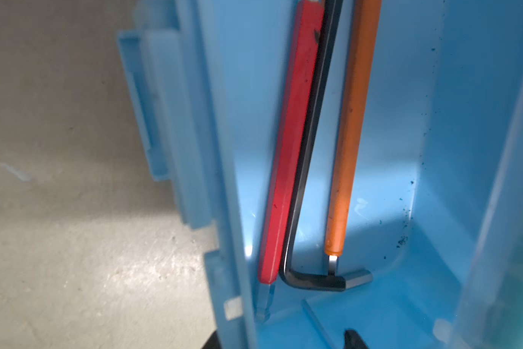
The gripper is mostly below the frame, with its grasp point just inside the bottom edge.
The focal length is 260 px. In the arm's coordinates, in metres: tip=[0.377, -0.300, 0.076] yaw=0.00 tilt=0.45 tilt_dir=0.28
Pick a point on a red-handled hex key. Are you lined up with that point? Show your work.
Red-handled hex key: pixel (289, 137)
Spot straight below the gripper: (241, 265)
Gap right in the image ≈ 0.024 m
Gap up in the image ≈ 0.065 m
Image right, in the arm's axes = (cos(yaw), sin(yaw)) = (cos(0.00), sin(0.00)) = (1.000, 0.000)
Image up, in the arm's axes = (-sin(yaw), cos(yaw)) = (0.000, 1.000)
Move = gap right * image right + gap up * image up = 0.024 * (1.000, 0.000) + 0.065 * (0.000, 1.000) = (0.024, 0.065) m
Goal = tip + move = (0.377, -0.300) + (0.024, 0.065) = (0.401, -0.235) m
Distance to move = sqrt(0.024^2 + 0.065^2) = 0.069 m
Lined up (within 0.02 m)? 0.069 >= 0.02, so no
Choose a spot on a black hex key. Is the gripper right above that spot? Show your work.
Black hex key: pixel (313, 283)
Spot straight below the gripper: (241, 265)
Gap right in the image ≈ 0.040 m
Gap up in the image ≈ -0.016 m
Image right, in the arm's axes = (cos(yaw), sin(yaw)) = (cos(0.00), sin(0.00)) = (1.000, 0.000)
Image up, in the arm's axes = (-sin(yaw), cos(yaw)) = (0.000, 1.000)
Move = gap right * image right + gap up * image up = 0.040 * (1.000, 0.000) + (-0.016) * (0.000, 1.000) = (0.040, -0.016) m
Goal = tip + move = (0.377, -0.300) + (0.040, -0.016) = (0.417, -0.316) m
Distance to move = sqrt(0.040^2 + (-0.016)^2) = 0.043 m
Lined up (within 0.02 m)? 0.043 >= 0.02, so no
